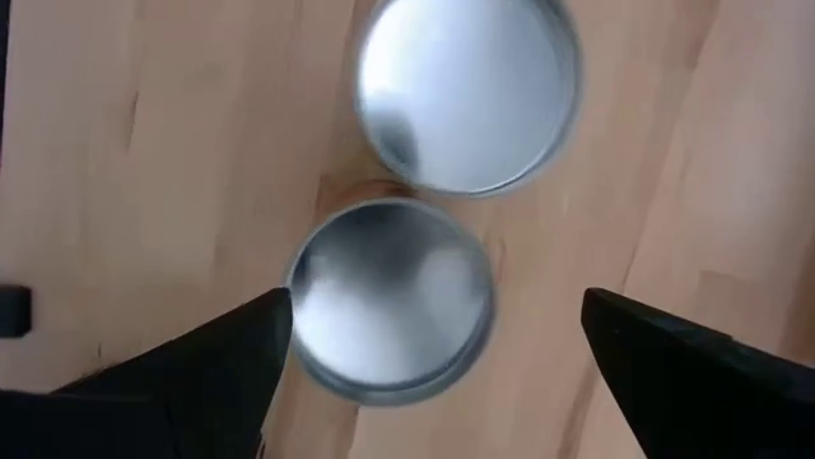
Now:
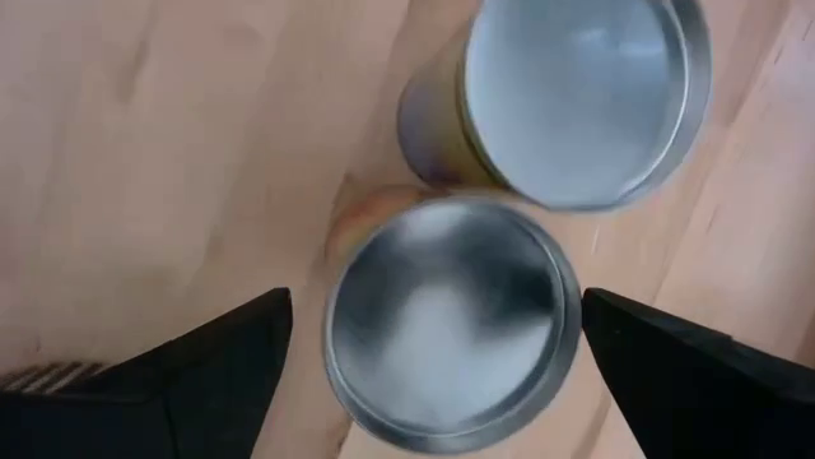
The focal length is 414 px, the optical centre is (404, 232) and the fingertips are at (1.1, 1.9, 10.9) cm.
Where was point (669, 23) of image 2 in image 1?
[542, 5]
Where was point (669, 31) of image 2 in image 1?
[541, 7]
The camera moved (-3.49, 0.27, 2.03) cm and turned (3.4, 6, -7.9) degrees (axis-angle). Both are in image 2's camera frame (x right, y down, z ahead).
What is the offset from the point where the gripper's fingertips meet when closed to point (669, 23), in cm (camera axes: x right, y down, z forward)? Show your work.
Same point in image 1: (542, 5)
Lens distortion: small
With the camera's turn undone = (542, 5) rotated by (-3.4, -6, 7.9) degrees = (518, 59)
Parallax in x = 518 - 669 = -151 px
Pixels from centre = 518 - 404 = 114 px
Depth = (focal length * move right - pixels from centre * move ahead) / parallax = (414 * (-3.49) - 114 * 2.03) / (-151) = (-1444.86 - 231.42) / (-151) = -1676.28 / (-151) = 11.1 cm
Right of the camera = (x - centre x) * depth / focal length = (669 - 404) * 11.1 / 414 = 7.1 cm
Down from the camera = (y - centre y) * depth / focal length = (23 - 232) * 11.1 / 414 = -5.6 cm
From the fingertips = (right, down, depth) - fingertips = (7.1, -5.6, 11.1) - (1.1, 1.9, 10.9) = (6.0, -7.5, 0.2) cm
Between the fingers? no
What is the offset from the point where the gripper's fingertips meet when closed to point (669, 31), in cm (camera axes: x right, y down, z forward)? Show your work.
Same point in image 1: (541, 7)
Lens distortion: small
With the camera's turn undone = (541, 7) rotated by (-3.4, -6, 7.9) degrees = (517, 61)
Parallax in x = 517 - 669 = -152 px
Pixels from centre = 517 - 404 = 113 px
Depth = (focal length * move right - pixels from centre * move ahead) / parallax = (414 * (-3.49) - 113 * 2.03) / (-152) = (-1444.86 - 229.39) / (-152) = -1674.25 / (-152) = 11.0 cm
Right of the camera = (x - centre x) * depth / focal length = (669 - 404) * 11.0 / 414 = 7.0 cm
Down from the camera = (y - centre y) * depth / focal length = (31 - 232) * 11.0 / 414 = -5.3 cm
From the fingertips = (right, down, depth) - fingertips = (7.0, -5.3, 11.0) - (1.1, 1.9, 10.9) = (5.9, -7.2, 0.1) cm
Between the fingers? no
